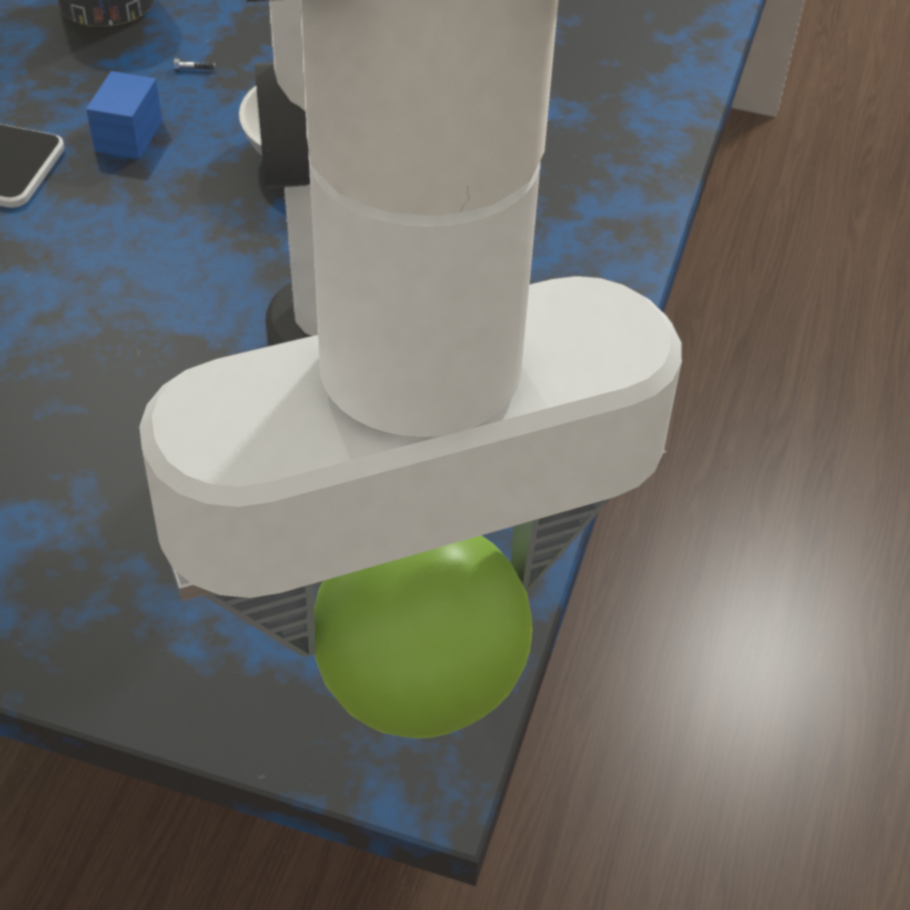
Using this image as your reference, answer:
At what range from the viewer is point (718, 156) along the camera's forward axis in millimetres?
2019

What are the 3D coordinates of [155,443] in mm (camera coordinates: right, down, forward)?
(-68, -3, 326)

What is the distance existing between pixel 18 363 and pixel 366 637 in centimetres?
55.5

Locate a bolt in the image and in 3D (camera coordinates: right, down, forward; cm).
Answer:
[191,65], at (-19.5, -28.8, 106.7)

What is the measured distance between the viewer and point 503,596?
39.2 cm

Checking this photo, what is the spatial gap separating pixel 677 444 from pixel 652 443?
132.2cm

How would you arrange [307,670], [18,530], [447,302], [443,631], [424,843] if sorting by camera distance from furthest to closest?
[18,530], [307,670], [424,843], [443,631], [447,302]

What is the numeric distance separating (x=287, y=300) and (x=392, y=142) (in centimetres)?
60.3

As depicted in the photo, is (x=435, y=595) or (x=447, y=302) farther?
(x=435, y=595)

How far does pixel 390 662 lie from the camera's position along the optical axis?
1.250ft

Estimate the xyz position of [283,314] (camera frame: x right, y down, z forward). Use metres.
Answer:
(-0.102, -0.084, 0.856)

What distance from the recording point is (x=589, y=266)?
943mm

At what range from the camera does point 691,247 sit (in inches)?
74.46

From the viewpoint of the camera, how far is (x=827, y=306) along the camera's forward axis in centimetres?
182.6

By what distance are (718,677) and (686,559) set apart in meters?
0.150

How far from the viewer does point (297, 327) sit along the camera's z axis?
849mm

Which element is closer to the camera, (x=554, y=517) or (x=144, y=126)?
(x=554, y=517)

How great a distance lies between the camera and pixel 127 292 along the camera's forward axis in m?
0.915
